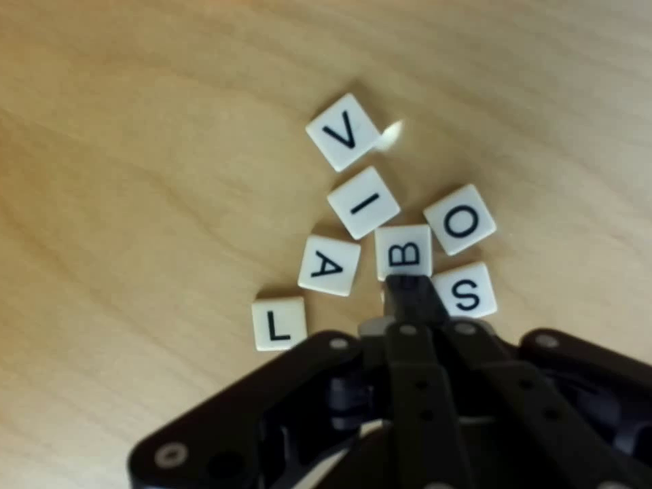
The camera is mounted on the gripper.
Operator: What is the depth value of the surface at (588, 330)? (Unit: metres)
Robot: Roughly 0.18m from the viewpoint.
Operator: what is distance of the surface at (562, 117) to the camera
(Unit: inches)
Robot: 6in or so.
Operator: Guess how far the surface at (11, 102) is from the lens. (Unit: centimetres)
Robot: 17cm from the camera.
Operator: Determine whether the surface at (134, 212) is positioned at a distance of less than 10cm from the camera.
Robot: no
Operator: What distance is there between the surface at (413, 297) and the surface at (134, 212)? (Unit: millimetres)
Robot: It's about 99mm.
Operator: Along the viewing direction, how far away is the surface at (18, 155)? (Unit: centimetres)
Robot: Looks like 17cm.
